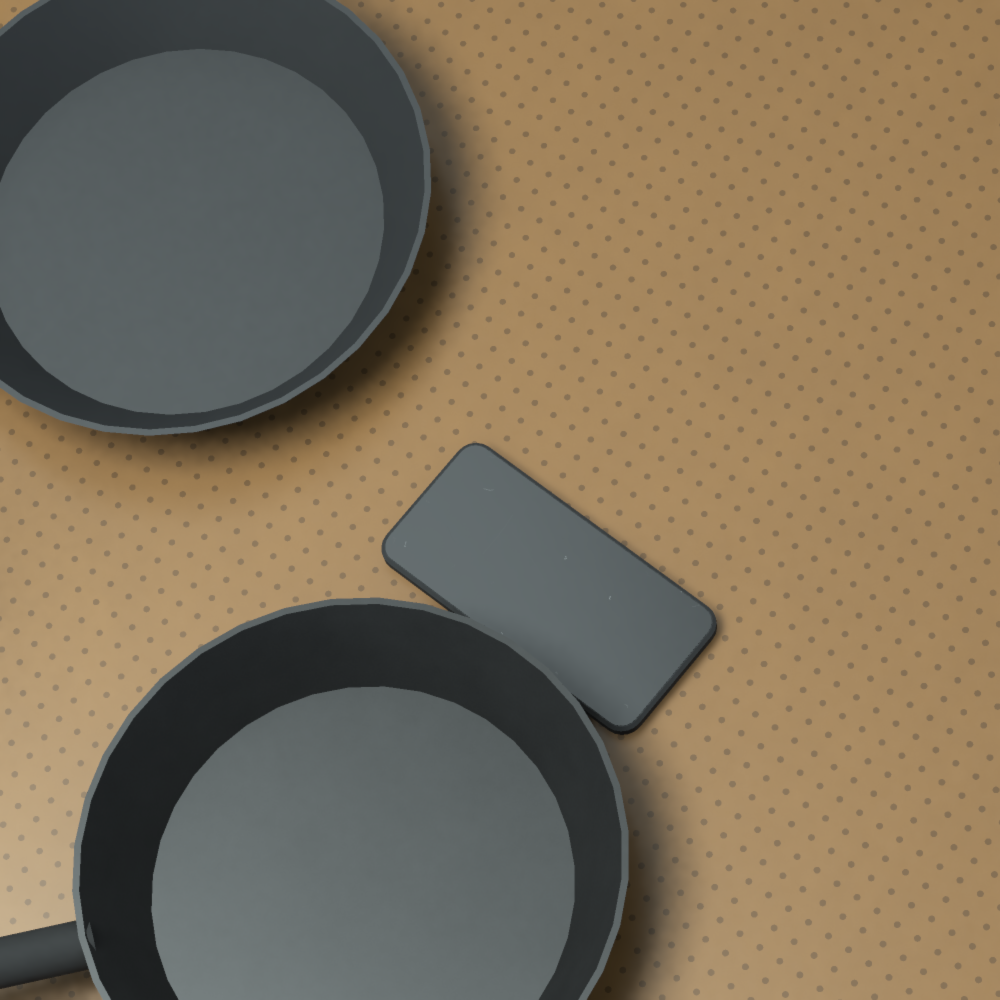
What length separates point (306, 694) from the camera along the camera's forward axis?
6.543 feet

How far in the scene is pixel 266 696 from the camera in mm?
1989

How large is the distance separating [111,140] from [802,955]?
0.509m

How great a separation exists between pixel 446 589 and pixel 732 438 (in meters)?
0.146

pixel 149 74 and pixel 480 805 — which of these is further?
pixel 149 74

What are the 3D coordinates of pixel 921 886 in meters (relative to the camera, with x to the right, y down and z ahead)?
(0.181, 0.166, 1.937)

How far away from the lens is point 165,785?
1.977 m

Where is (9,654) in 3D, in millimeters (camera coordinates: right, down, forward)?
(-220, 69, 2022)

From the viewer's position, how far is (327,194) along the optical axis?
2084 millimetres

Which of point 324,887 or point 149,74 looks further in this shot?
point 149,74

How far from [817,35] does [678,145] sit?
84mm

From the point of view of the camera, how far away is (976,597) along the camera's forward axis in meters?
1.982

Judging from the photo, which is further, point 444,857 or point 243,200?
point 243,200

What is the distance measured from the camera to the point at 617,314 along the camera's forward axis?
205.0 centimetres

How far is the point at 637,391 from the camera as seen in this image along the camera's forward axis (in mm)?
2035

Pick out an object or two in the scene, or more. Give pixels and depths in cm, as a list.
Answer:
- phone [550,585]: 199.7 cm

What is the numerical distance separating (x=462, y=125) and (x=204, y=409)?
182 mm

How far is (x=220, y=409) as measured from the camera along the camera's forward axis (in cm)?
204.5
